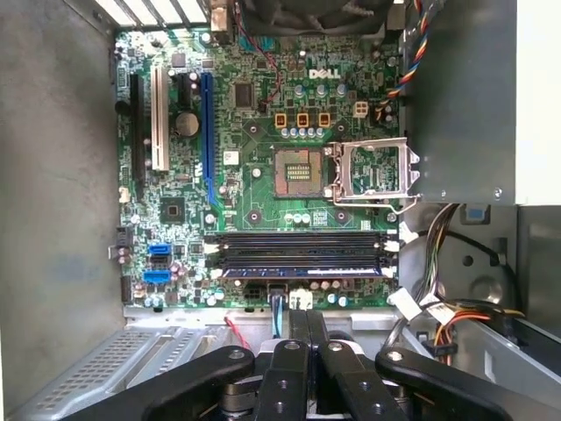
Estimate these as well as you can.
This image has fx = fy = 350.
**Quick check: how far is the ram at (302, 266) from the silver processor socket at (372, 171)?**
10.1 cm.

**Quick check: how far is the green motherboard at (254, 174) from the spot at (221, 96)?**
7.5 cm.

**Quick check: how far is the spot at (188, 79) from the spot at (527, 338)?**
32.6 cm.

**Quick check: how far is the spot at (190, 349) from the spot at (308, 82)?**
23.9 cm.

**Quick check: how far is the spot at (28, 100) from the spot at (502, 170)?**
26.9 cm.

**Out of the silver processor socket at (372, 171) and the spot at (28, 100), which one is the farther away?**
The silver processor socket at (372, 171).

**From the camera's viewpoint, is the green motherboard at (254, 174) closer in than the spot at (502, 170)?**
No.

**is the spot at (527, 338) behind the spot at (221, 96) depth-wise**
No.

